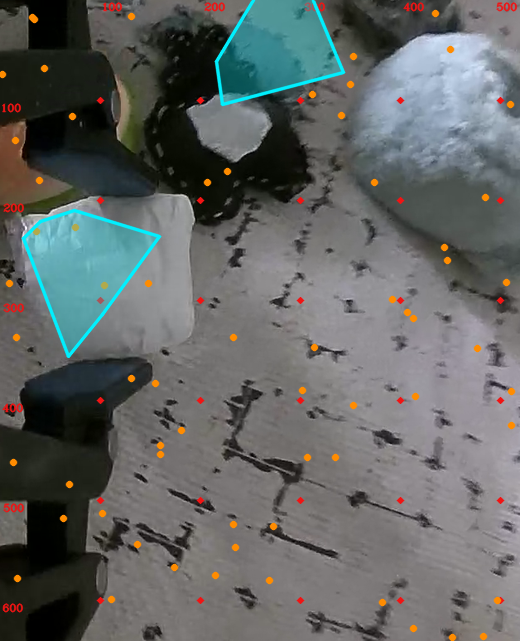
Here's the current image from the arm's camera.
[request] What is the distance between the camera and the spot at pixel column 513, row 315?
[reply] I'd estimate 23.8 centimeters.
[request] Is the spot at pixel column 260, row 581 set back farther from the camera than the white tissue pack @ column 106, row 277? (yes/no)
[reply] Yes
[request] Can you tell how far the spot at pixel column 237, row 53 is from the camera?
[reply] 22.6 centimeters, roughly.
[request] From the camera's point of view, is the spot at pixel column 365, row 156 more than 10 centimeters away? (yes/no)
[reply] Yes
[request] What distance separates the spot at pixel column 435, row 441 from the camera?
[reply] It's about 20.0 centimeters away.
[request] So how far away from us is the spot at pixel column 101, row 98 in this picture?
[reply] 8.9 centimeters, roughly.
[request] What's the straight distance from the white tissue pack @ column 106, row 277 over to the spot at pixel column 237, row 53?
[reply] Straight line: 13.5 centimeters.
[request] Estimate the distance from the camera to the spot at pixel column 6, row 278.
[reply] Looks like 18.2 centimeters.
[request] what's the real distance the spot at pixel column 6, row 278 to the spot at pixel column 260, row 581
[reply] The distance is about 11.9 centimeters.
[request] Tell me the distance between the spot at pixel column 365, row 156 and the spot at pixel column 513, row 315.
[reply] My estimate is 8.9 centimeters.
